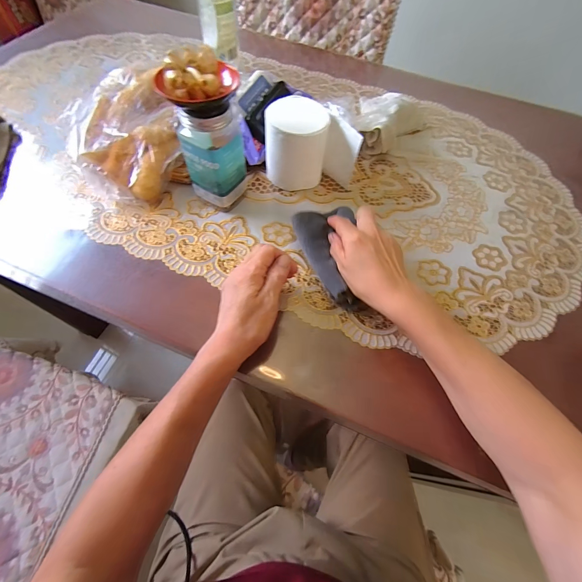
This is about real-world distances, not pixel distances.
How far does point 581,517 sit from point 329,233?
0.35 metres

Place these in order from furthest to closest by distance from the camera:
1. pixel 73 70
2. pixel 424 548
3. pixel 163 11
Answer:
pixel 163 11 > pixel 73 70 > pixel 424 548

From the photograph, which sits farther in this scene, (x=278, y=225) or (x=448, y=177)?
(x=448, y=177)

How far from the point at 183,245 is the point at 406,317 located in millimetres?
315

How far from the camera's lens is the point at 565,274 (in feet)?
1.42

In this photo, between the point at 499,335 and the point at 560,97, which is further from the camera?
the point at 560,97

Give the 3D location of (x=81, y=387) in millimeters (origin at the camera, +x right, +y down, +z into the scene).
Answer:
(-455, 211, 630)

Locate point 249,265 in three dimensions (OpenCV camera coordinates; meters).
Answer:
(-0.045, -0.027, 0.315)

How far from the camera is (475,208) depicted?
1.610ft

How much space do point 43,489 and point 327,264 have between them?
0.68 m

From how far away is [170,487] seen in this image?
26.6 centimetres

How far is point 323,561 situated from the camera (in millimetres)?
394

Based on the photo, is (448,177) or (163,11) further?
(163,11)

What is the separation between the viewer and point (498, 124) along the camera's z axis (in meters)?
0.74

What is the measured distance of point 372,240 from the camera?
1.161 feet

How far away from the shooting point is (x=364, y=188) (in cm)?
49.8

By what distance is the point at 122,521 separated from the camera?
23.8cm

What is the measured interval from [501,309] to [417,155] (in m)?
0.32

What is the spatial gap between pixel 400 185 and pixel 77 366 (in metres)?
1.35

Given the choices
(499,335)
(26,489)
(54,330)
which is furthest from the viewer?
(54,330)

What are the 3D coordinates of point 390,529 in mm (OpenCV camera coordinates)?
(159, 382, 465)

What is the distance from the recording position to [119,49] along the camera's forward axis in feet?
2.27

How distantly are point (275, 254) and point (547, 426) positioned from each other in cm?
29.6
